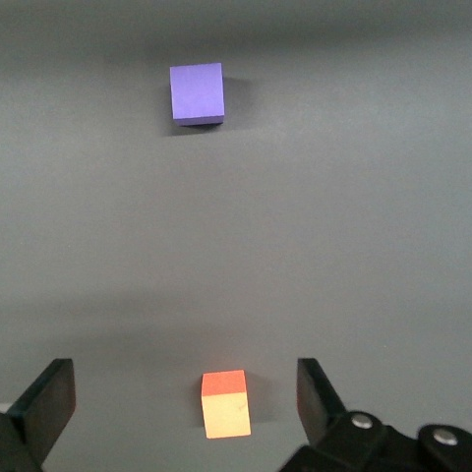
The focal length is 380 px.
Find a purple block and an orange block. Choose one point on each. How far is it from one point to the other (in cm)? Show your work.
Purple block: pixel (197, 92), depth ≈ 44.3 cm
Orange block: pixel (225, 403), depth ≈ 50.4 cm
Offset across the image ≈ 39.2 cm
Depth offset = 50.4 − 44.3 = 6.1 cm
Straight-line distance = √(offset across the image² + depth offset²) = √(39.2² + 6.1²) = 39.7 cm
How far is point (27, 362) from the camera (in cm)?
56.9
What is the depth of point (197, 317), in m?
0.548
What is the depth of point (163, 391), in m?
0.568
